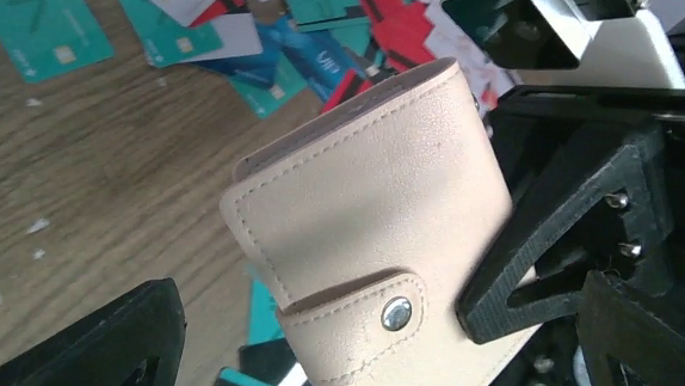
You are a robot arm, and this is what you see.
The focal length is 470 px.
**If the hand sits mid-frame, which side of it, right or left, has less room to spare because of the teal card at 45,28?
Options: right | left**
left

**Could a small rightward step, from the camera's view, help line the gripper up with the teal card at 45,28?
Options: no | yes**
no

